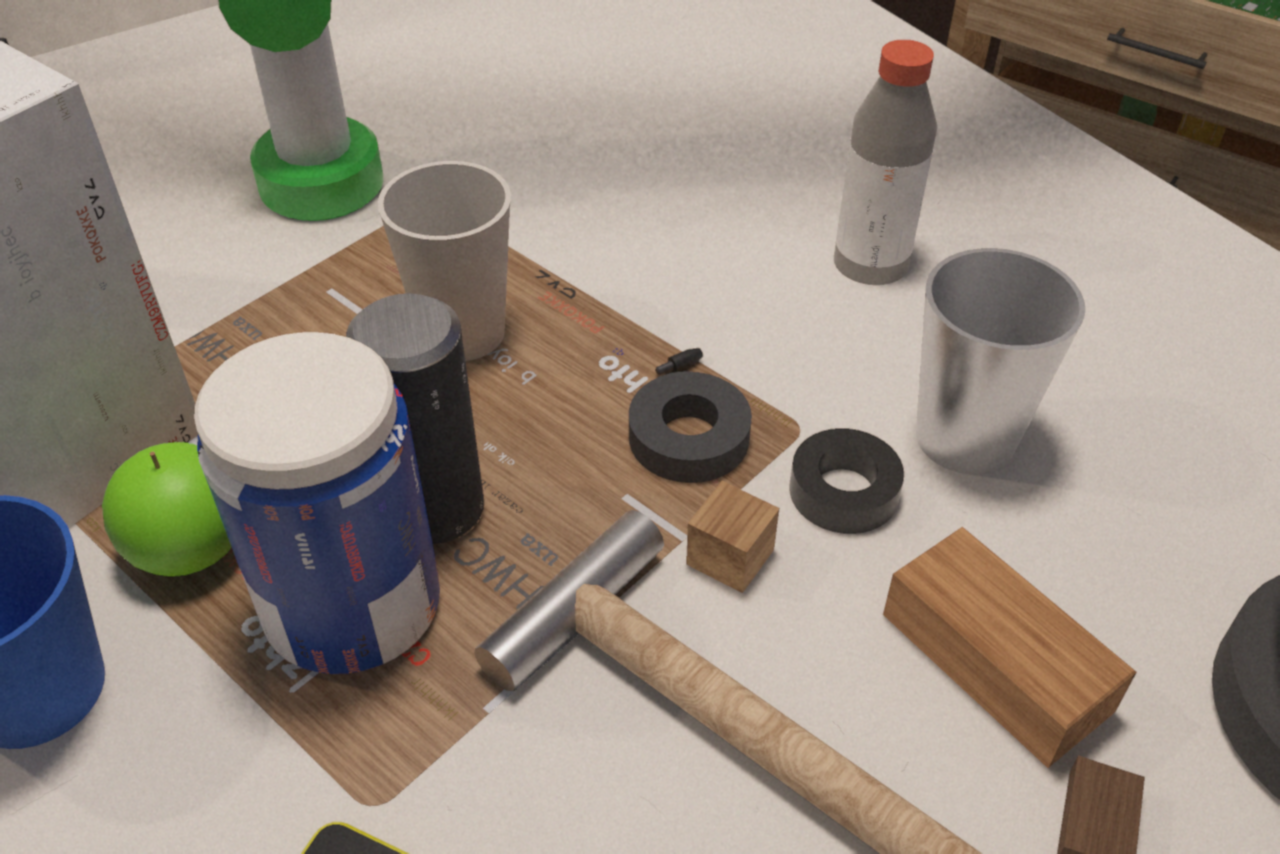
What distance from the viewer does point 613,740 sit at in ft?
1.883

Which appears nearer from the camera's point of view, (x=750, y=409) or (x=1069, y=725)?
(x=1069, y=725)

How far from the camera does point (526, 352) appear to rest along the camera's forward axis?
75.6 cm

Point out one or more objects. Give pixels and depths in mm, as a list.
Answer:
- block (1007, 645): 567 mm
- can (431, 402): 576 mm

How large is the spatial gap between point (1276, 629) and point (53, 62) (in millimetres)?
953

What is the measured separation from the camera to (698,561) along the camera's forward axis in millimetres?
636

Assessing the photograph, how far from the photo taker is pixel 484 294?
71.4 centimetres

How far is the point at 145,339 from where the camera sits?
643mm

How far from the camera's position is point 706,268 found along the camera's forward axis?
2.667ft

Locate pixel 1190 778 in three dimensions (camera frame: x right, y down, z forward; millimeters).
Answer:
(250, 160, 561)

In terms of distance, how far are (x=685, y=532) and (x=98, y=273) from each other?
321mm

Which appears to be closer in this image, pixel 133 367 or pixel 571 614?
pixel 571 614

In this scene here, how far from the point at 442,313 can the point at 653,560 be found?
17.2cm

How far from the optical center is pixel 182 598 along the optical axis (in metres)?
0.628

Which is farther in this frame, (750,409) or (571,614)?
(750,409)

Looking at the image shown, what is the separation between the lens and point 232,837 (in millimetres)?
541

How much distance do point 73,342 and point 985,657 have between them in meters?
0.462

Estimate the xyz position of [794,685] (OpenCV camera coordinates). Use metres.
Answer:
(0.074, 0.124, 0.594)
